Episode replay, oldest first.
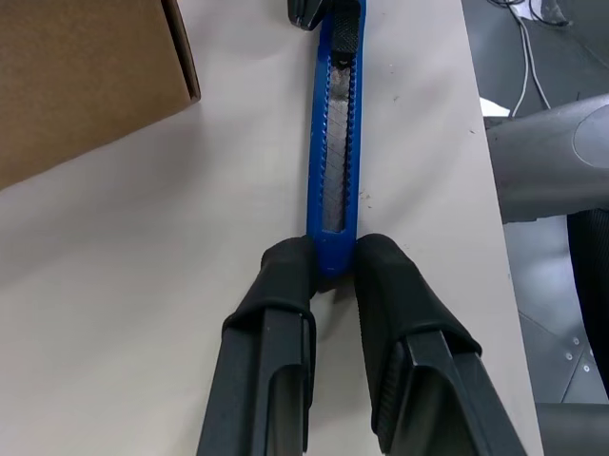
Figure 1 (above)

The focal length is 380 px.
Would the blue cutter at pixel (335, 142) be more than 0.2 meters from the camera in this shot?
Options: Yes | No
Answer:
No
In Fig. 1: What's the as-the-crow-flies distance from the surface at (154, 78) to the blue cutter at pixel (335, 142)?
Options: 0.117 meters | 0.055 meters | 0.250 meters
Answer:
0.055 meters
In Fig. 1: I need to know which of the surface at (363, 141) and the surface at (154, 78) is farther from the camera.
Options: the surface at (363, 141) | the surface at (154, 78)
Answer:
the surface at (363, 141)
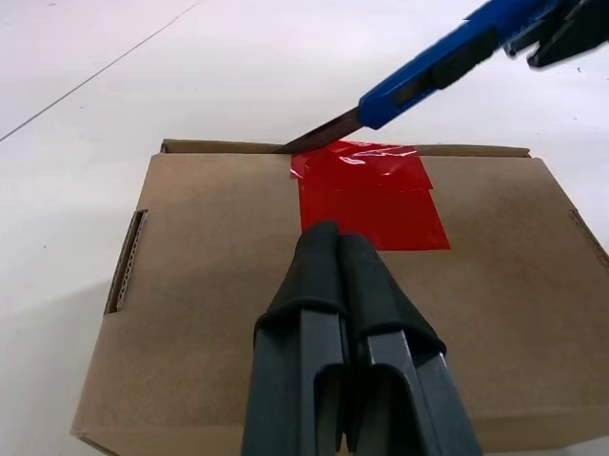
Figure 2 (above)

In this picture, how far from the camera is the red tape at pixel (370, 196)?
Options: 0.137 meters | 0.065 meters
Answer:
0.137 meters
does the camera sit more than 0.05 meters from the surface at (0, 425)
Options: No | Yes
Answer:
Yes
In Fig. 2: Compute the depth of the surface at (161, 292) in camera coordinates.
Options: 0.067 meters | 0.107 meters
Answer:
0.107 meters
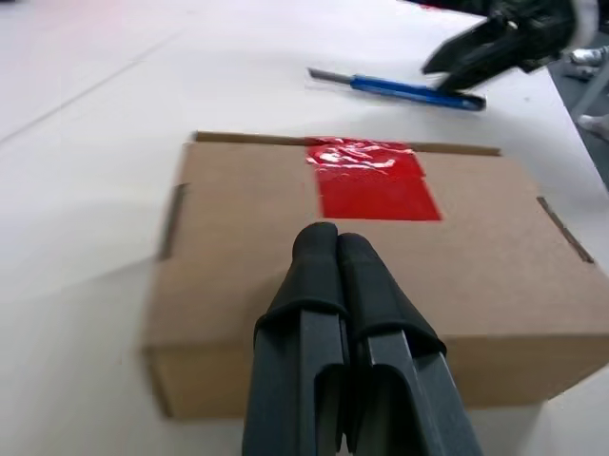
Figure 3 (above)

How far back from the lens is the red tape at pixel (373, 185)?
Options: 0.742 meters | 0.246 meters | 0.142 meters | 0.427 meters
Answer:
0.142 meters
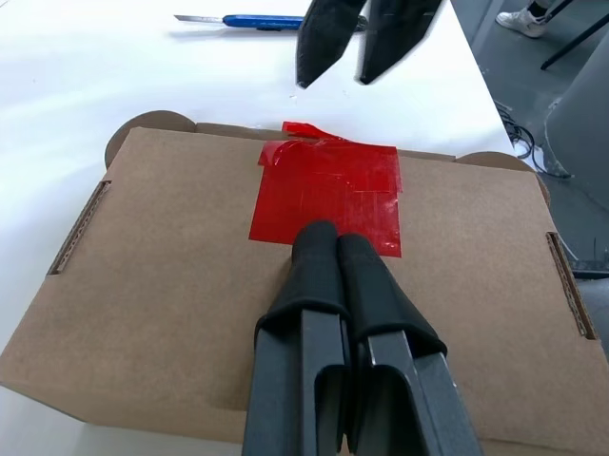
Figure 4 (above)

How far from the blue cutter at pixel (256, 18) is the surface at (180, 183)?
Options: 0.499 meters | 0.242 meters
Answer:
0.242 meters
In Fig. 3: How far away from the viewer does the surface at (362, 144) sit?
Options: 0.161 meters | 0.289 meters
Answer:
0.161 meters
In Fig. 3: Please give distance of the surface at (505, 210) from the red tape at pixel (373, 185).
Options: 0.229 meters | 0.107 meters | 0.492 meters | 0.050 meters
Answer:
0.050 meters
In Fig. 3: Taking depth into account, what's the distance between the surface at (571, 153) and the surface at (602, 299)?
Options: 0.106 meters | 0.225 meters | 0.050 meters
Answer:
0.225 meters
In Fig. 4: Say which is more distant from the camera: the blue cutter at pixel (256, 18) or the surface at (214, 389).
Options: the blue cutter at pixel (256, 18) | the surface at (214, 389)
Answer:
the blue cutter at pixel (256, 18)
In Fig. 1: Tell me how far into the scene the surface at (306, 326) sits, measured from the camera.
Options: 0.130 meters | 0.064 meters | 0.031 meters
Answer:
0.064 meters
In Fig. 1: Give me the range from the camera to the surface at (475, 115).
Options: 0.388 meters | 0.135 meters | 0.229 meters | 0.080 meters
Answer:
0.135 meters
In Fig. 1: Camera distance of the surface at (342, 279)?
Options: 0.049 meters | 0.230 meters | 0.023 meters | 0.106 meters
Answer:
0.106 meters
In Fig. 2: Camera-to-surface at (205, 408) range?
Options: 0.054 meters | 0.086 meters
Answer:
0.086 meters
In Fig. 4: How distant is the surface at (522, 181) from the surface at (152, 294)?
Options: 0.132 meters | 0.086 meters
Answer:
0.132 meters
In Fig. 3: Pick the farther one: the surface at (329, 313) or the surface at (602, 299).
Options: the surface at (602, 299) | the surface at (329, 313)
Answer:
the surface at (602, 299)
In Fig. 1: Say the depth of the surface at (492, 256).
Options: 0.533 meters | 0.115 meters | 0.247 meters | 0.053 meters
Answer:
0.115 meters
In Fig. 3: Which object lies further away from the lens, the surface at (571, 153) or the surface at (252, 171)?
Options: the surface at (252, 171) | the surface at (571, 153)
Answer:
the surface at (571, 153)
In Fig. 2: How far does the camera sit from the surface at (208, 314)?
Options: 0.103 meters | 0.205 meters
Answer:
0.103 meters
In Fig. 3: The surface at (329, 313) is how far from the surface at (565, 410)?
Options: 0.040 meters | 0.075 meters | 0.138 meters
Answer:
0.138 meters
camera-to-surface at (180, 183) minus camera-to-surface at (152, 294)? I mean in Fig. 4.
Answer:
0.026 meters.
